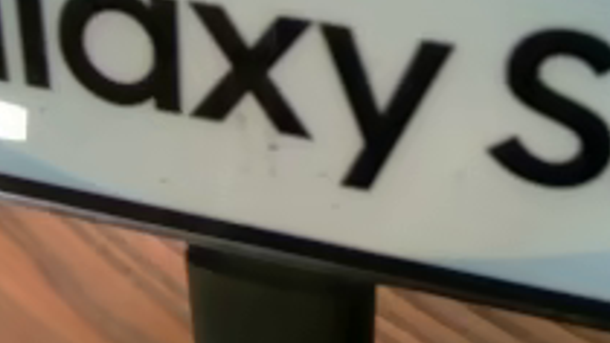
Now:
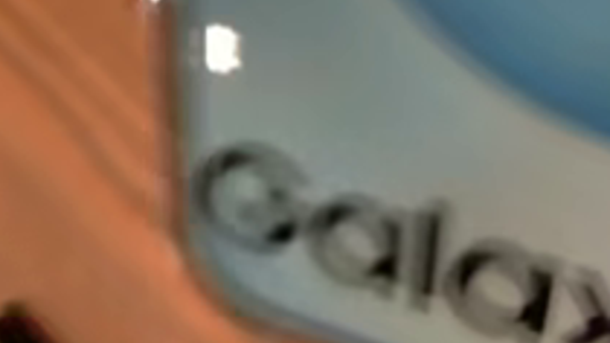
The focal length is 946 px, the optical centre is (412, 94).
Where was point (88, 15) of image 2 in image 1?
out of view
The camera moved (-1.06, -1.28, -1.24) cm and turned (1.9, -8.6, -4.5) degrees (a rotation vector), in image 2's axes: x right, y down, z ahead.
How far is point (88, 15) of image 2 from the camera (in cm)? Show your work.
In image 1: out of view, so can't triangulate
Depth: about 32.3 cm
